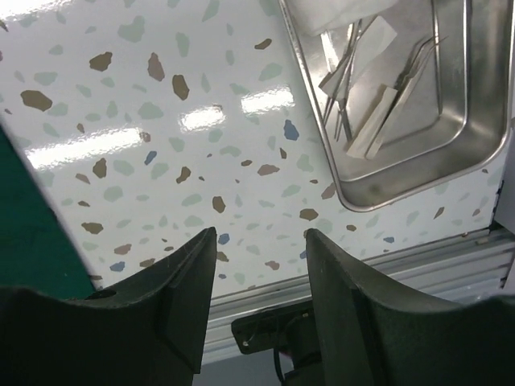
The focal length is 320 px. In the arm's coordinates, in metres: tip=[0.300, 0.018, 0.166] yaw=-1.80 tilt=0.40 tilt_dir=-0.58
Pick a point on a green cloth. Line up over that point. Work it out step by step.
Green cloth: at (40, 260)
Going straight down, the gripper lands at: (237, 134)
Offset right in the picture ≈ -0.208 m
Offset up in the picture ≈ -0.125 m
Picture right, in the arm's axes = (cos(yaw), sin(yaw)) = (cos(-1.80), sin(-1.80)) = (-0.227, -0.974)
Picture up, in the arm's axes = (-sin(yaw), cos(yaw)) = (0.974, -0.227)
Move = offset right · picture right + offset up · picture up = -0.208 · (-0.227, -0.974) + (-0.125) · (0.974, -0.227) = (-0.075, 0.231) m
New position = tip + move = (0.300, 0.018) + (-0.075, 0.231) = (0.225, 0.249) m
Distance to move = √((-0.075)² + 0.231²) = 0.243 m
Lined up to begin with (within 0.02 m)? 0.243 ≥ 0.02, so no
